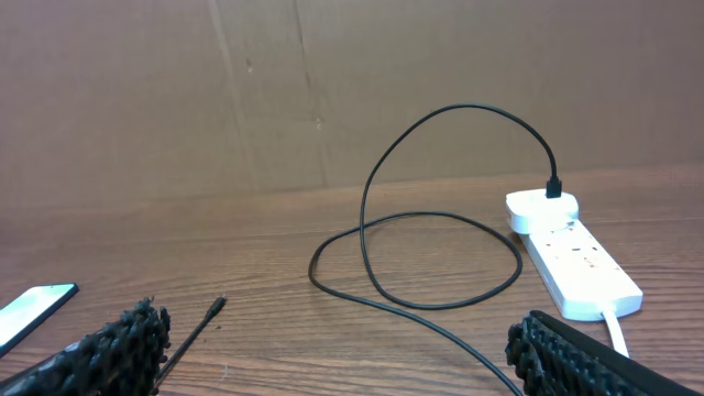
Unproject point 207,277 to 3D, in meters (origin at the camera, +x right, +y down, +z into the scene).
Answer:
(-0.182, 0.104, 0.457)

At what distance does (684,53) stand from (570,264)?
1.270 feet

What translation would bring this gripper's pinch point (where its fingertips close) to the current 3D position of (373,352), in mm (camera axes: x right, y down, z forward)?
(22, 102, 217)

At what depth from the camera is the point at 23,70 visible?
67.5 centimetres

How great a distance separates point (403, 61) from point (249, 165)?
1.102 ft

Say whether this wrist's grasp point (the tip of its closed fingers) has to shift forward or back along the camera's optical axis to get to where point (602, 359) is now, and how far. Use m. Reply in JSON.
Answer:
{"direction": "back", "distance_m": 0.027}

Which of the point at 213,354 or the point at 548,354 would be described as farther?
the point at 213,354

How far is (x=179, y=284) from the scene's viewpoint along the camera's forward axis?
45.1cm

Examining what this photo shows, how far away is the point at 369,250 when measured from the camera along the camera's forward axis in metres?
0.455

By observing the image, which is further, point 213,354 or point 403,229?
point 403,229

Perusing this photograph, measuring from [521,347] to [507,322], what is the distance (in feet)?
0.821

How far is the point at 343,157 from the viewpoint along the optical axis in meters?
0.637

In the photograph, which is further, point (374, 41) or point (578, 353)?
point (374, 41)

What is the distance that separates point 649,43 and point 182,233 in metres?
0.742

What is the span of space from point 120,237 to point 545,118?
723mm

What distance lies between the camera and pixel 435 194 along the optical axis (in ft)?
1.860

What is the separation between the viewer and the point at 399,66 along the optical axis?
55.6cm

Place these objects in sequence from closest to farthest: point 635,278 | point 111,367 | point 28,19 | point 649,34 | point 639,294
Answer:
point 111,367
point 639,294
point 635,278
point 649,34
point 28,19

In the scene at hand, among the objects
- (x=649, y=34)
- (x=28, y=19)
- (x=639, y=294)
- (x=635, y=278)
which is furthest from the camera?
(x=28, y=19)

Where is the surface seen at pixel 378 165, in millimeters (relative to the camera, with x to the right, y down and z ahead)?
(48, -49, 570)

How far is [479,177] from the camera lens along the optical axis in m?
0.596

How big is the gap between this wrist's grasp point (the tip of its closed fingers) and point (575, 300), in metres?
0.288

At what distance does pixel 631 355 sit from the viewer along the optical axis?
26.9 centimetres

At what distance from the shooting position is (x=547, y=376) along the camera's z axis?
8.4 centimetres

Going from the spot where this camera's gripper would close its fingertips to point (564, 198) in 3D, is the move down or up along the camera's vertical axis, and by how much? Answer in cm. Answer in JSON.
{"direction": "up", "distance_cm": 3.3}

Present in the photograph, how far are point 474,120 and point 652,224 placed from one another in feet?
0.885

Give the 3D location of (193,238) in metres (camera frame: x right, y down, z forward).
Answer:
(-0.246, 0.066, 0.563)
